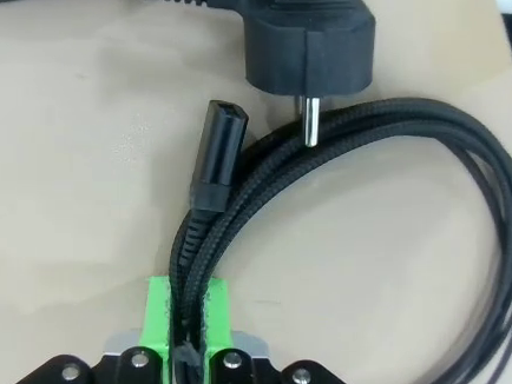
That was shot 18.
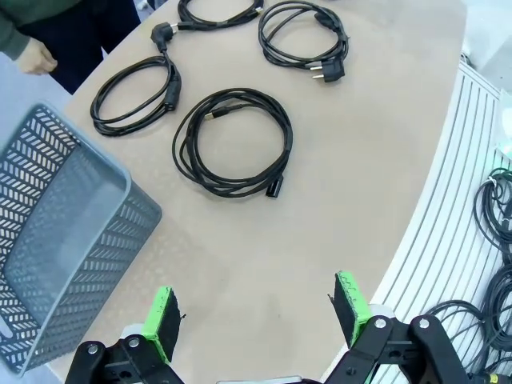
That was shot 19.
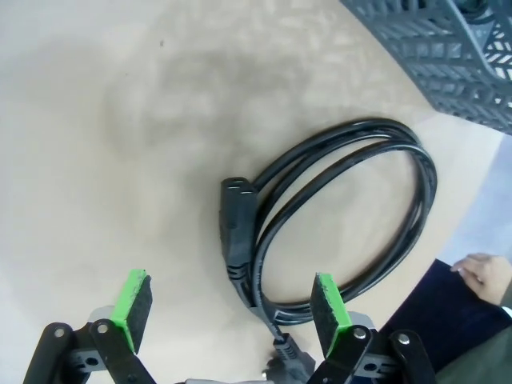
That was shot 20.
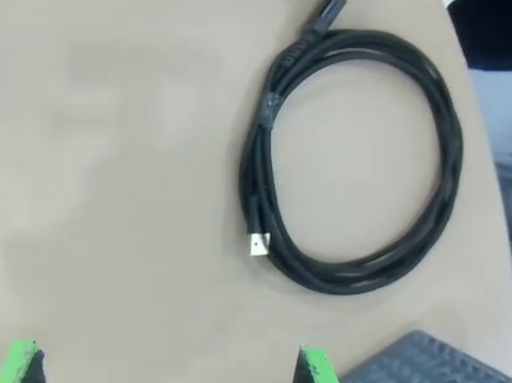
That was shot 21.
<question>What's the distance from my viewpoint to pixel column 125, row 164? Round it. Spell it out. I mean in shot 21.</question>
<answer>Twenty-three centimetres.</answer>
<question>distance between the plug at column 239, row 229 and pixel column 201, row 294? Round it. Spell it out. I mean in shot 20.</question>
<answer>Seven centimetres.</answer>
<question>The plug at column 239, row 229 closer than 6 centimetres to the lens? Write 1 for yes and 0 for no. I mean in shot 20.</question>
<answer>0</answer>
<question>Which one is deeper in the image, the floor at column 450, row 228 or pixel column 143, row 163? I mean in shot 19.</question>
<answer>The floor at column 450, row 228.</answer>
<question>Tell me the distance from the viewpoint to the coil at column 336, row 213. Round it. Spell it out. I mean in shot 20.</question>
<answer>Nineteen centimetres.</answer>
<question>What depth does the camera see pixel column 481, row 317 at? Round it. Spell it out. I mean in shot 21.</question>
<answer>Thirty-five centimetres.</answer>
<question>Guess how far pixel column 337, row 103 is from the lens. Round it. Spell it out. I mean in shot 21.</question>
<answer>Twenty-seven centimetres.</answer>
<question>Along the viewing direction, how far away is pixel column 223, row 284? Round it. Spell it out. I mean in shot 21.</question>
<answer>Twenty-six centimetres.</answer>
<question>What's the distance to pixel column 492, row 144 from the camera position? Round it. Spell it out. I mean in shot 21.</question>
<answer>One hundred forty-eight centimetres.</answer>
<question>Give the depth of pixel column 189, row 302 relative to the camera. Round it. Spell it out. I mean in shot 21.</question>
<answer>Twenty-six centimetres.</answer>
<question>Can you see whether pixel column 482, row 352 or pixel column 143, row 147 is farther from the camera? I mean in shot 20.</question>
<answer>Pixel column 482, row 352.</answer>
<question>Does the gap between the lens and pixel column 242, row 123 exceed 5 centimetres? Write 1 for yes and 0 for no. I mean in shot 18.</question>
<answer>1</answer>
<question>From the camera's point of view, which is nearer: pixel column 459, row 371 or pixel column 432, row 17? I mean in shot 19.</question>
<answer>Pixel column 459, row 371.</answer>
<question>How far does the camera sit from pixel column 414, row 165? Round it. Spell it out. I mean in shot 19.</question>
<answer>Thirty-nine centimetres.</answer>
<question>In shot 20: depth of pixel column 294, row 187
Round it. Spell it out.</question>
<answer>Seventeen centimetres.</answer>
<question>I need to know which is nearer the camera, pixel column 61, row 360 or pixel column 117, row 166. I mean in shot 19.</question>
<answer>Pixel column 117, row 166.</answer>
